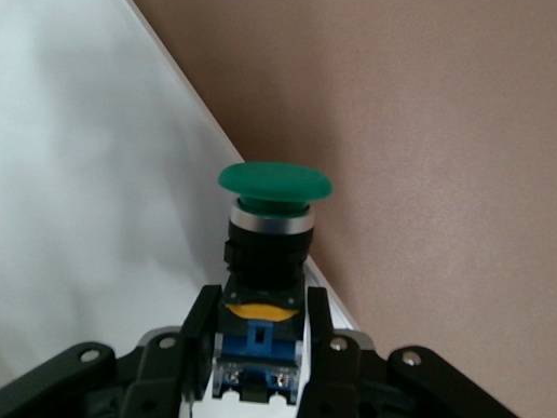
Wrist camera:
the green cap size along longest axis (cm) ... 4
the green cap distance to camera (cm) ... 14
